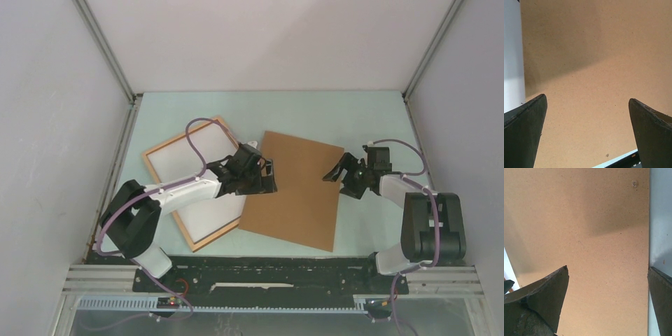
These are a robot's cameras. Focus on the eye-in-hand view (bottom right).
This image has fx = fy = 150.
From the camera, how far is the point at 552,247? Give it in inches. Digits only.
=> 9.3
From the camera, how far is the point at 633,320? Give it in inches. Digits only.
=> 7.3
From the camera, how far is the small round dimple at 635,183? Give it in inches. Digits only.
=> 4.7
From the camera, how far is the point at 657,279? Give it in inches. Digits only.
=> 4.4
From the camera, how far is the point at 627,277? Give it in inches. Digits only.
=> 6.4
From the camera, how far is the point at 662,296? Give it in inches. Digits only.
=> 4.0
